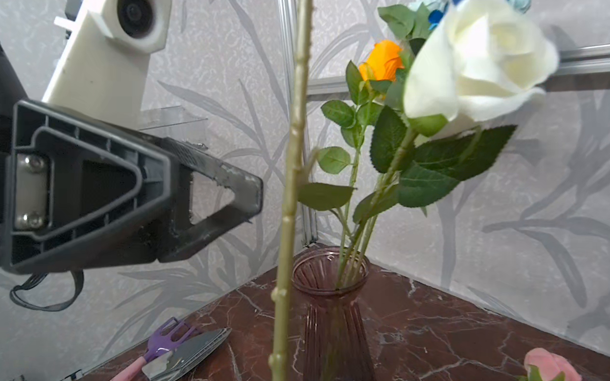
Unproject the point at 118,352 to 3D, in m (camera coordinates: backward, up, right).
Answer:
(-0.650, -0.333, -0.411)

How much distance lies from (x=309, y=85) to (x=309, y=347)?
0.588m

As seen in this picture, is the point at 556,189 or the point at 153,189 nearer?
the point at 153,189

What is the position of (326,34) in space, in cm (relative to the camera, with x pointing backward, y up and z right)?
(-76.1, 32.4, 4.1)

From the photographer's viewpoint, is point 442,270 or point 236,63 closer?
point 442,270

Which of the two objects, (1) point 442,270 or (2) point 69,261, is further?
(1) point 442,270

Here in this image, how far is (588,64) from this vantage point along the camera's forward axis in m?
0.449

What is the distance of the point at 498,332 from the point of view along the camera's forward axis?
0.555m

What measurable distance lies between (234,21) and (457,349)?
0.742m

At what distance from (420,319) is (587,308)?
0.240 meters

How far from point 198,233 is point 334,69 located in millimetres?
683

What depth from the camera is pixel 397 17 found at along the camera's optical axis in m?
0.416

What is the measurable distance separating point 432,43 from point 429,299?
59.5 cm

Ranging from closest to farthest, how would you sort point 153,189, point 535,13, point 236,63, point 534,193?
point 153,189 < point 535,13 < point 534,193 < point 236,63

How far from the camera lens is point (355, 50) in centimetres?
72.0

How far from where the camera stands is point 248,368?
1.703 ft

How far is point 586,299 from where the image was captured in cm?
53.4

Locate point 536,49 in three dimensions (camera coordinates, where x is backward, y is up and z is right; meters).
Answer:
(-0.140, 0.051, 0.089)

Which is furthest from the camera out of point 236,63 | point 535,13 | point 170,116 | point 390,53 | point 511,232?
point 236,63

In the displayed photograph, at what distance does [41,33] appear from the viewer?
1.669 feet

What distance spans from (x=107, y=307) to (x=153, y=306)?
0.096 metres

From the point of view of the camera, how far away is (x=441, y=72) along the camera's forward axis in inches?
5.62

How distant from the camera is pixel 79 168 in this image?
12.7 centimetres
